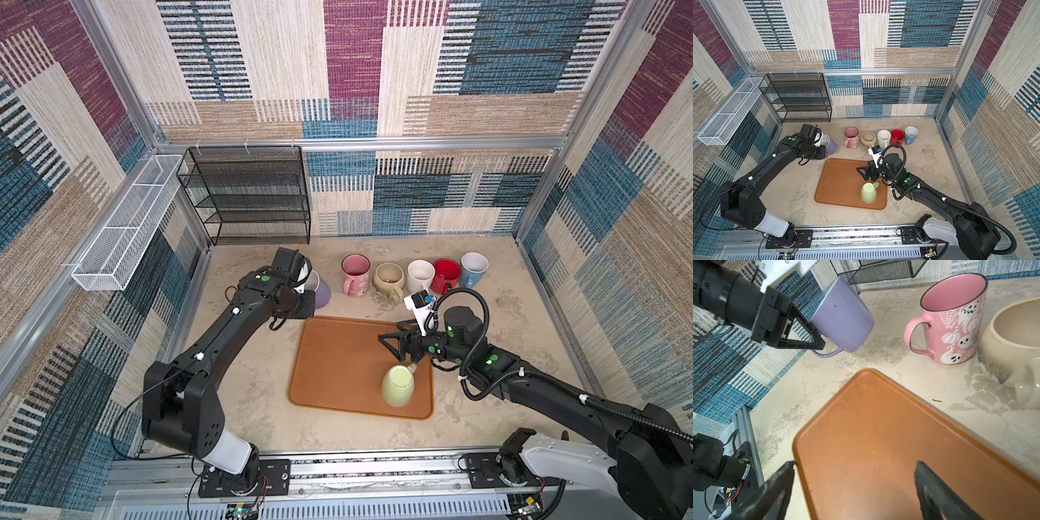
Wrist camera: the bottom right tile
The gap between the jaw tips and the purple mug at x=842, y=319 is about 20 centimeters.
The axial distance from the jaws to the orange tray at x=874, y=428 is 16 centimeters.
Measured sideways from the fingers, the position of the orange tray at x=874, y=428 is 4 centimeters to the right.
